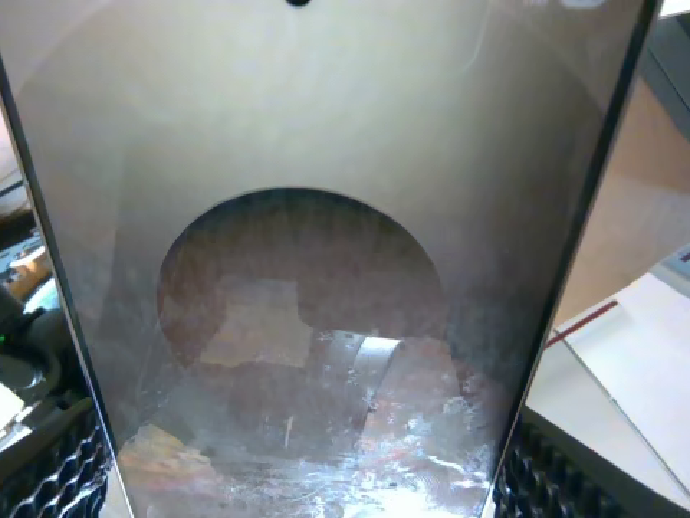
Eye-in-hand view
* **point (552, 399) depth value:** 3001 millimetres
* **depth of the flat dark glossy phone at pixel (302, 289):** 77 millimetres
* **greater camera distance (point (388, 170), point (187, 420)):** point (187, 420)
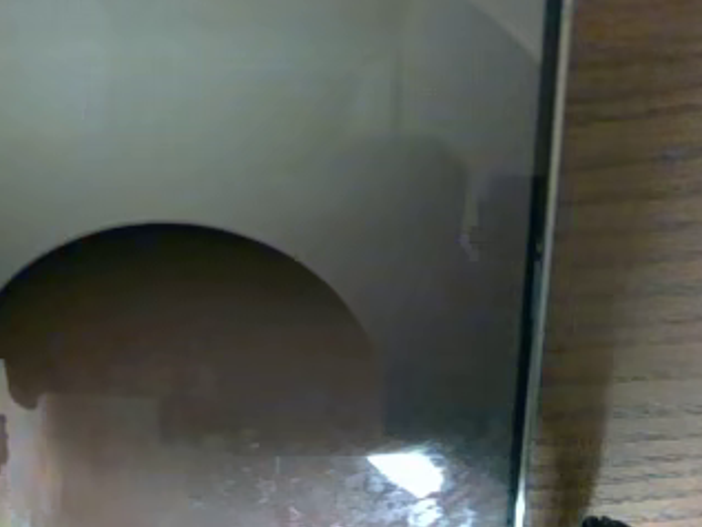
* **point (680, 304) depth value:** 92 millimetres
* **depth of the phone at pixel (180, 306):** 71 millimetres
